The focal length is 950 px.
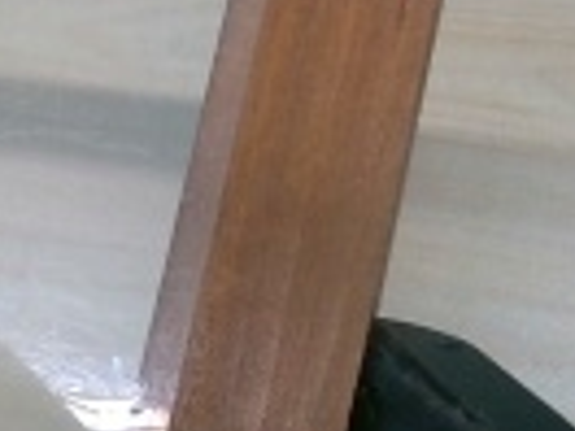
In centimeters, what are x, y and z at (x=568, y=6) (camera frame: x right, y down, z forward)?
(5.5, -4.2, 21.8)

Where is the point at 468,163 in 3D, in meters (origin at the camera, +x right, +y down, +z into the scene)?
(0.033, -0.009, 0.196)

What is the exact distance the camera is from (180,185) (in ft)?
0.645

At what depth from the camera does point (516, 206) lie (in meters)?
0.190

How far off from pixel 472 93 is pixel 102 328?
0.288 feet

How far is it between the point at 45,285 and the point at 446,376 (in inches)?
4.47

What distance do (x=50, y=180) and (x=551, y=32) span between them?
10.6cm

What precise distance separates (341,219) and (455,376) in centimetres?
2.0

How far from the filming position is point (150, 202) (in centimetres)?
19.5

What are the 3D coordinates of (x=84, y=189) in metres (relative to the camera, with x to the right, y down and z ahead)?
(-0.042, -0.006, 0.197)

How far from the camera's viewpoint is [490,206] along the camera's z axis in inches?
7.50

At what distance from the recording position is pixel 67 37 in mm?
223

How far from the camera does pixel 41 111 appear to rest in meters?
0.211

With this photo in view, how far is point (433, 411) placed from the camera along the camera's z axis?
0.277 feet

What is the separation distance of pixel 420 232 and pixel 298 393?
0.098 m

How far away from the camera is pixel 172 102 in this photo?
0.210m

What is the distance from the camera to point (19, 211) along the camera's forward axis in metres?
0.195

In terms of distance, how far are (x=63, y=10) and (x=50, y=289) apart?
0.078 m
